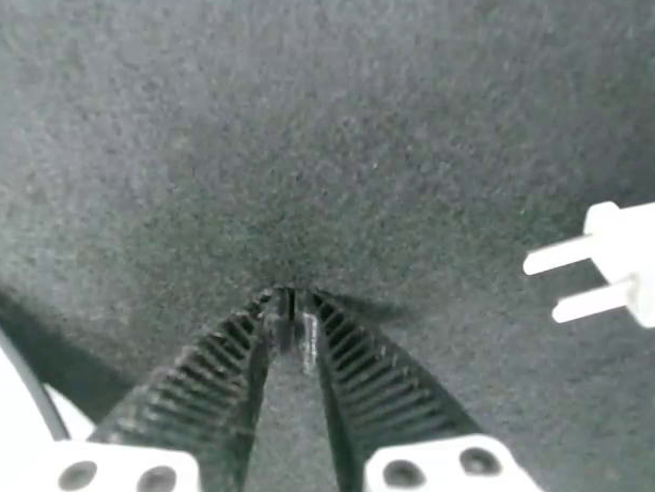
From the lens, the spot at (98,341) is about 12.3 centimetres away.
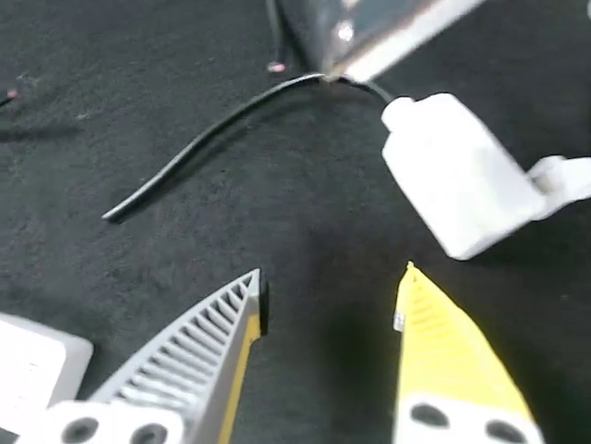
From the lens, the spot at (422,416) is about 7.6 centimetres away.
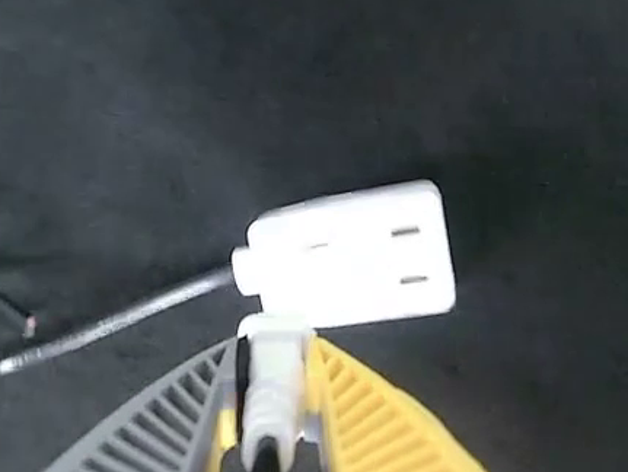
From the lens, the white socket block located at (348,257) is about 16.5 centimetres away.
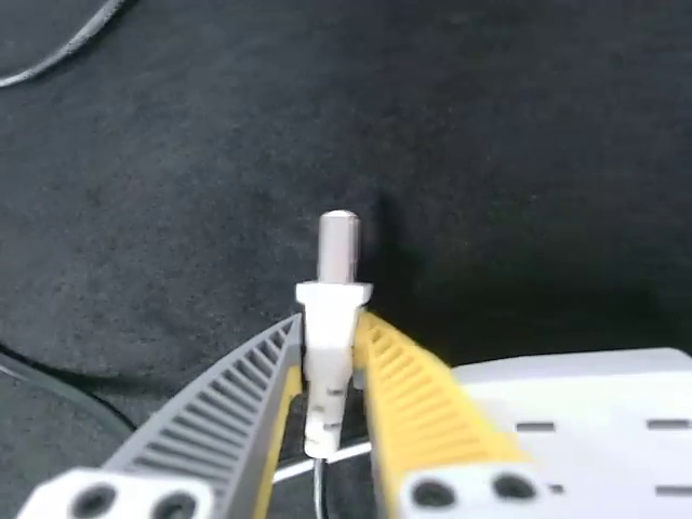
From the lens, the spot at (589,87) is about 10.2 centimetres away.
